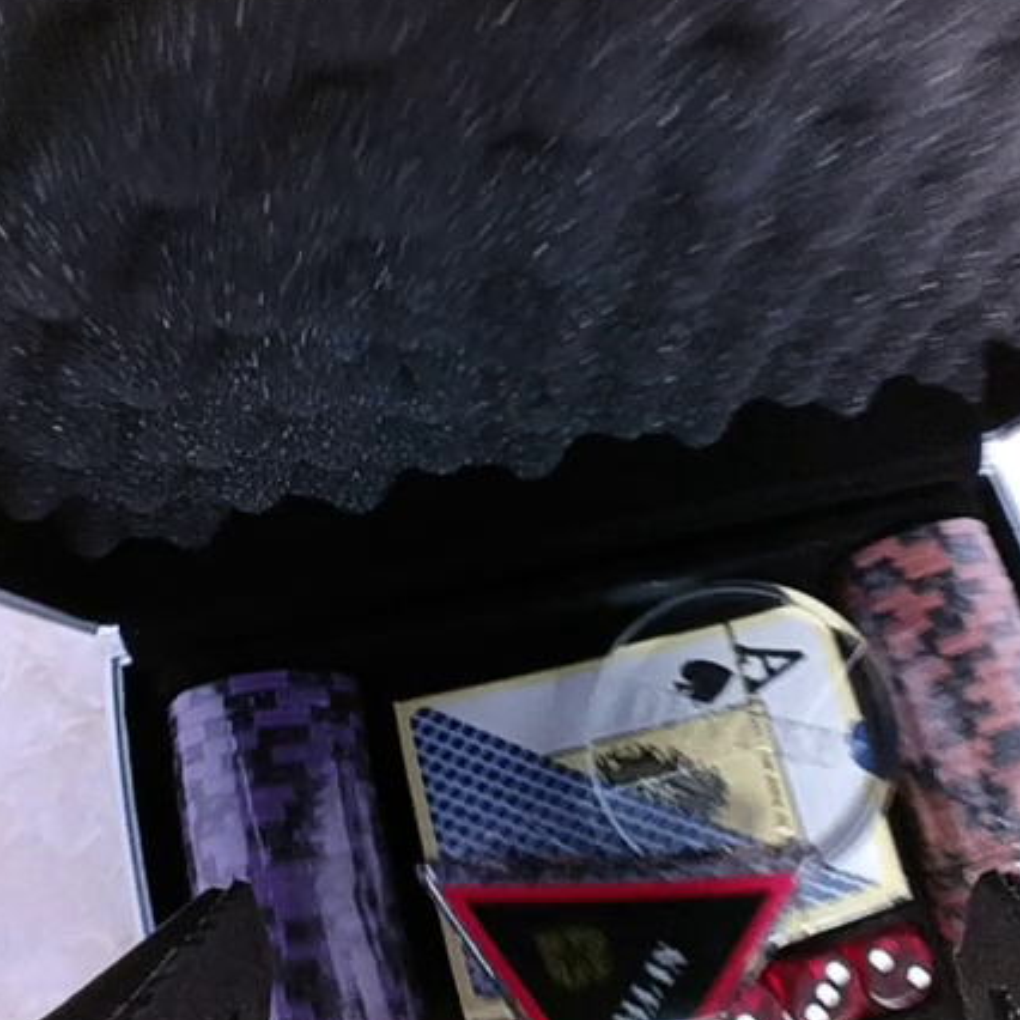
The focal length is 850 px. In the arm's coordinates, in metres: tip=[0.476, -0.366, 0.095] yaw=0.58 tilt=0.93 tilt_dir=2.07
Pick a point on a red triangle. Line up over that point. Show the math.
Red triangle: pixel (750, 901)
Where the gripper would land: (585, 934)
Offset right in the image ≈ 0.029 m
Offset up in the image ≈ 0.005 m
Image right, in the arm's axes = (cos(yaw), sin(yaw)) = (cos(0.58), sin(0.58)) = (0.836, 0.548)
Image up, in the arm's axes = (-sin(yaw), cos(yaw)) = (-0.548, 0.836)
Move = offset right × image right + offset up × image up = 0.029 × (0.836, 0.548) + 0.005 × (-0.548, 0.836) = (0.022, 0.020) m
New position = tip + move = (0.476, -0.366) + (0.022, 0.020) = (0.498, -0.346) m
Length of the move = √(0.022² + 0.020²) = 0.030 m
Lined up before the move (within 0.02 m)? 0.030 ≥ 0.02, so no
